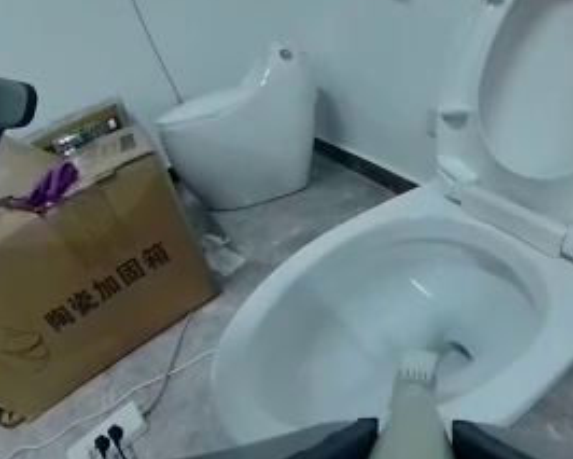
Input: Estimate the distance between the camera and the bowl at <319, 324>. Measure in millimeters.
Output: 438mm
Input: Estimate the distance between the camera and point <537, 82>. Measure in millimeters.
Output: 352mm
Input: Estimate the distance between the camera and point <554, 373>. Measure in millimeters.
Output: 212mm
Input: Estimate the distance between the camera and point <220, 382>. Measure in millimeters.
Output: 314mm
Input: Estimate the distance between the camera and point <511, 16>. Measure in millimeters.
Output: 334mm
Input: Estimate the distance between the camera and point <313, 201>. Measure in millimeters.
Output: 1424mm
